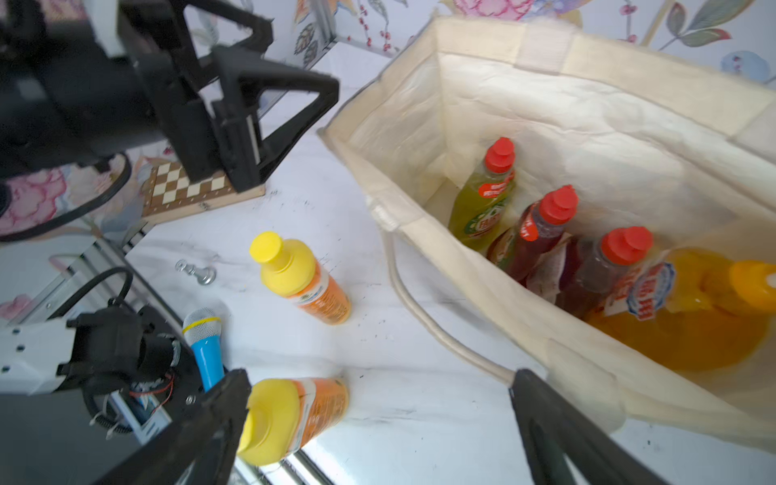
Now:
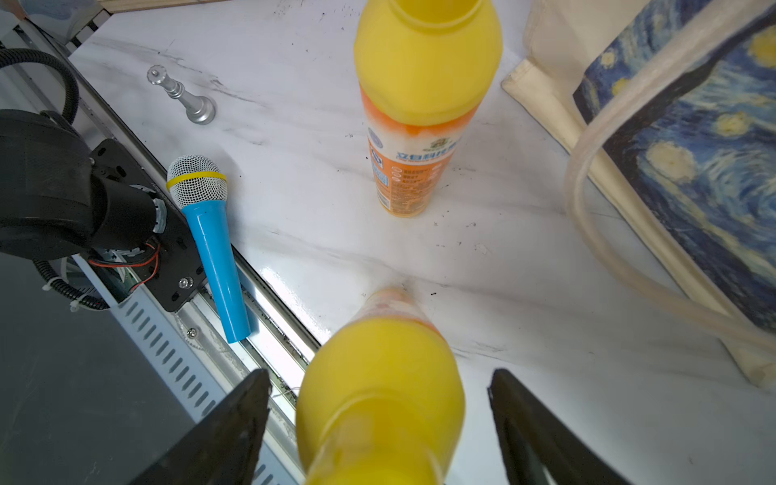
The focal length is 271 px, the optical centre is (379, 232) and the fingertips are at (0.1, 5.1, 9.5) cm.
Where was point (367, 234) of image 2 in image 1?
[314, 341]
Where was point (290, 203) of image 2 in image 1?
[263, 328]
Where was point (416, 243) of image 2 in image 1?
[347, 341]
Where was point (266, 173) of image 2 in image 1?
[247, 310]
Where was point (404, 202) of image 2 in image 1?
[325, 317]
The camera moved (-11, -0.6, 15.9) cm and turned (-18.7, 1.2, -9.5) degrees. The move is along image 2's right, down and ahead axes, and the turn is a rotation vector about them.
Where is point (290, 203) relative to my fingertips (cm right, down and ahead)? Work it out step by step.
Same point in image 1: (263, 328)
Lens distortion: small
Without the rotation = (263, 328) rotated by (18.7, -1.2, 9.5) degrees = (255, 217)
Disparity in x = 255 − 290 = -35 px
Pixels from centre = 255 − 379 = -124 px
Depth = (focal length × move right − pixels from centre × move ahead) ÷ disparity = (271 × (-11) − (-124) × 15.9) ÷ (-35) = (-2981 − (-1971.6)) ÷ (-35) = -1009.4 ÷ (-35) = 28.8 cm
Right of the camera ≈ -9.4 cm
Down from the camera ≈ -2.9 cm
Offset = (right, down, depth) − fingertips = (-9.4, -2.9, 28.8) − (0.1, 5.1, 9.5) = (-9.5, -8.0, 19.3) cm
Between the fingers? no
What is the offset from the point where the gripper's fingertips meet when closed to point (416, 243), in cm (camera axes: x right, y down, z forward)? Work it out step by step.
Same point in image 1: (347, 341)
Lens distortion: small
Without the rotation = (347, 341) rotated by (18.7, -1.2, 9.5) degrees = (334, 241)
Disparity in x = 334 − 416 = -82 px
Pixels from centre = 334 − 379 = -45 px
Depth = (focal length × move right − pixels from centre × move ahead) ÷ disparity = (271 × (-11) − (-45) × 15.9) ÷ (-82) = (-2981 − (-715.5)) ÷ (-82) = -2265.5 ÷ (-82) = 27.6 cm
Right of the camera = (x − centre x) × depth ÷ focal length = (416 − 379) × 27.6 ÷ 271 = 3.8 cm
Down from the camera = (y − centre y) × depth ÷ focal length = (243 − 232) × 27.6 ÷ 271 = 1.1 cm
Offset = (right, down, depth) − fingertips = (3.8, 1.1, 27.6) − (0.1, 5.1, 9.5) = (3.7, -4.0, 18.1) cm
Between the fingers? no
